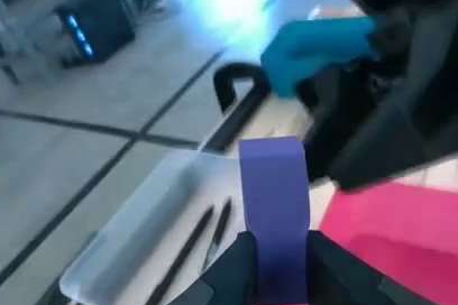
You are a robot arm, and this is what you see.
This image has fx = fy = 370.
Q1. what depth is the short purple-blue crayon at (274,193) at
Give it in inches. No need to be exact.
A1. ~4 inches

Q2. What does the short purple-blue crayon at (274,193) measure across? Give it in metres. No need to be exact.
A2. ~0.02 metres

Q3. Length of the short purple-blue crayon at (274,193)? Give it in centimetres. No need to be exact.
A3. ~5 centimetres

